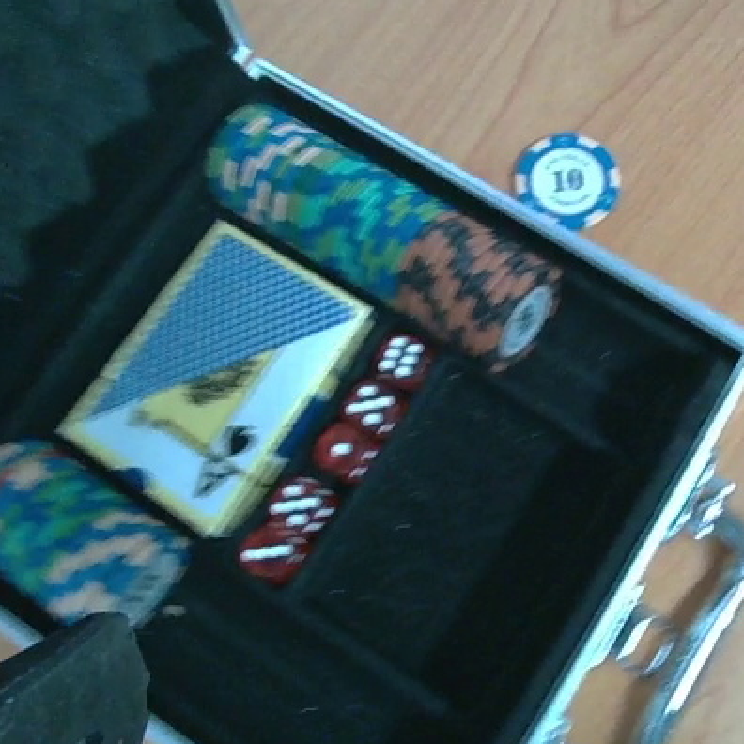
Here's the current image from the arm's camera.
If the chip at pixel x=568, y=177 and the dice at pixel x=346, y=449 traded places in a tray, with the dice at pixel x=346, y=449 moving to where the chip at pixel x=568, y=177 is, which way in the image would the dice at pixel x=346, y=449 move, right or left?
Right
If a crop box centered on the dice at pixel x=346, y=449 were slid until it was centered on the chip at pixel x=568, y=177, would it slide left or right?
Right
